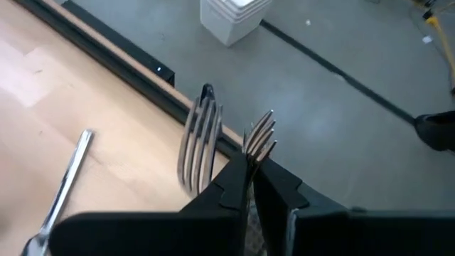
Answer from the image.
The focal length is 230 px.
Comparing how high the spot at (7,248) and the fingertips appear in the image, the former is lower.
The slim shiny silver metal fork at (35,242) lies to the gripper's left.
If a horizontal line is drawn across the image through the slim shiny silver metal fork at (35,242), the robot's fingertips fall above it.
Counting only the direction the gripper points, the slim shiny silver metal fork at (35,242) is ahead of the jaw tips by 78 mm.
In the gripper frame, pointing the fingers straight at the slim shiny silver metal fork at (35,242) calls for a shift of 201 mm left and 133 mm down.
